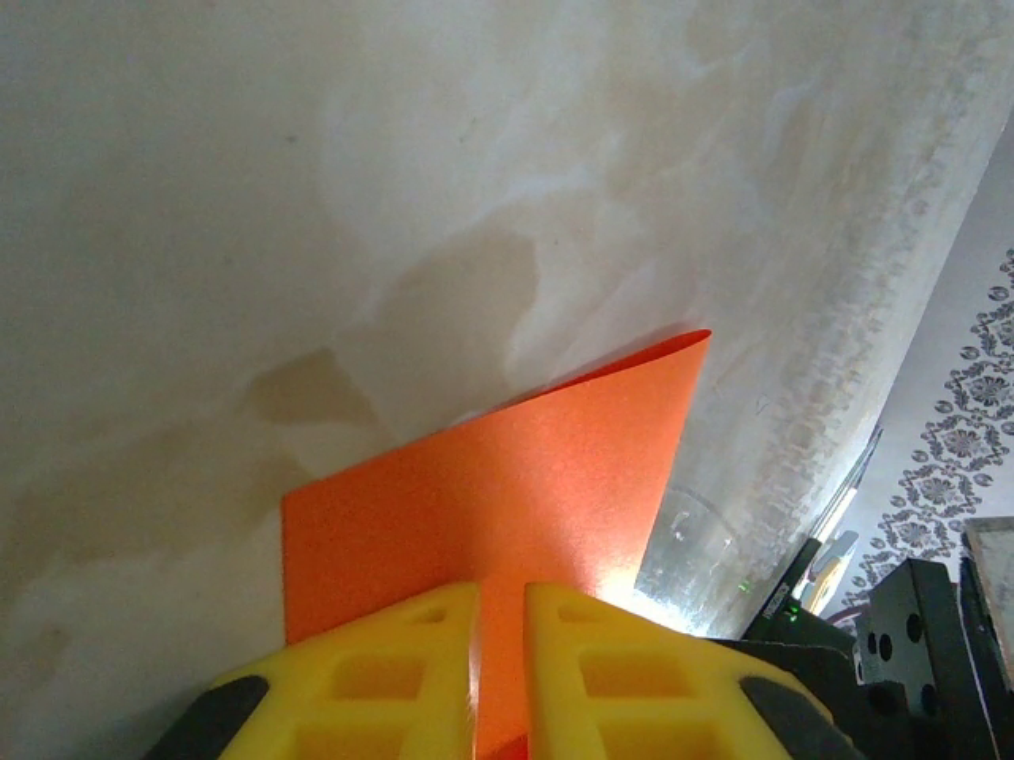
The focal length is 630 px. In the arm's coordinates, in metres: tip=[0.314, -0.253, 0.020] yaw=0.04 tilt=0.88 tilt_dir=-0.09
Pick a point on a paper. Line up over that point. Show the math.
Paper: at (507, 475)
Going straight down, the gripper lands at: (469, 590)
Offset right in the picture ≈ 0.008 m
Offset up in the picture ≈ 0.019 m
Picture right, in the arm's axes = (cos(yaw), sin(yaw)) = (cos(0.04), sin(0.04)) = (0.999, 0.040)
Picture up, in the arm's axes = (-sin(yaw), cos(yaw)) = (-0.040, 0.999)
Move = offset right × picture right + offset up × picture up = 0.008 × (0.999, 0.040) + 0.019 × (-0.040, 0.999) = (0.007, 0.019) m
Target = tip + move = (0.314, -0.253) + (0.007, 0.019) = (0.321, -0.234) m
Length of the move = √(0.007² + 0.019²) = 0.02025 m
Lined up already (within 0.02 m)? 0.02025 ≥ 0.02, so no
